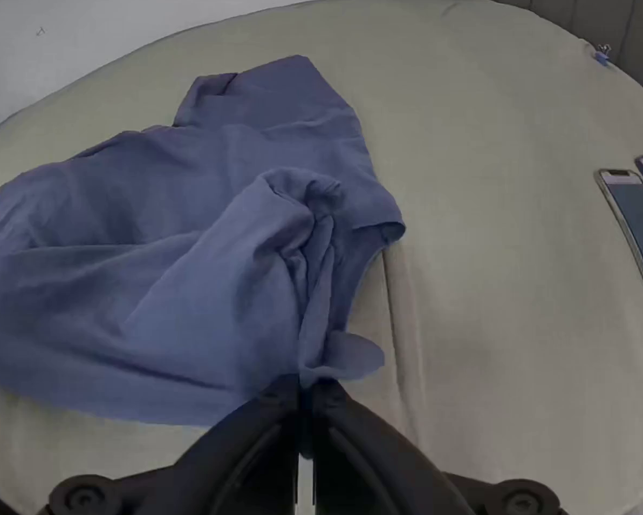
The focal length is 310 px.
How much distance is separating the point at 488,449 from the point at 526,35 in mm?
620

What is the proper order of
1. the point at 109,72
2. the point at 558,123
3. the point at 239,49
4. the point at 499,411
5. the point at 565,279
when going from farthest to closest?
1. the point at 109,72
2. the point at 239,49
3. the point at 558,123
4. the point at 565,279
5. the point at 499,411

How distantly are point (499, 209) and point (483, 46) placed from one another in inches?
13.62

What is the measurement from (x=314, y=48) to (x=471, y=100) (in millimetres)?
278

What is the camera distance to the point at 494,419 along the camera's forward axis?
137 millimetres

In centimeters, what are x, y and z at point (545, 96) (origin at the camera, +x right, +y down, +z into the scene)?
(27.4, -19.1, 27.4)

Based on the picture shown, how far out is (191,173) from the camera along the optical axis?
25.6 centimetres

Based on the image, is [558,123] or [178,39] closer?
[558,123]

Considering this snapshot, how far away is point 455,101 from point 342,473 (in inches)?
13.50

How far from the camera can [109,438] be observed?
0.514 feet

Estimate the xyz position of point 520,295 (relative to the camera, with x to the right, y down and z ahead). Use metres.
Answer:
(0.130, 0.025, 0.173)

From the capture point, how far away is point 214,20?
75.4 centimetres

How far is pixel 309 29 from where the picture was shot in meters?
0.494

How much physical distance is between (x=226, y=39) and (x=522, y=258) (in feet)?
2.314

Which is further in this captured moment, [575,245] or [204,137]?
[204,137]

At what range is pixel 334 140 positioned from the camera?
0.837 ft

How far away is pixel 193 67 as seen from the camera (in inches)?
18.46

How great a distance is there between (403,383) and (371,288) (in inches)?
2.43

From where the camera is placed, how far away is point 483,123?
0.261 metres

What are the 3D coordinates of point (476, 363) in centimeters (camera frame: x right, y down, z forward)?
(8.9, 6.2, 15.7)

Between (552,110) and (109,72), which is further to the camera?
(109,72)

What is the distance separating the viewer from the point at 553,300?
16.5 cm

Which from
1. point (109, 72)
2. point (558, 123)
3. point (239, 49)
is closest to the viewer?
point (558, 123)
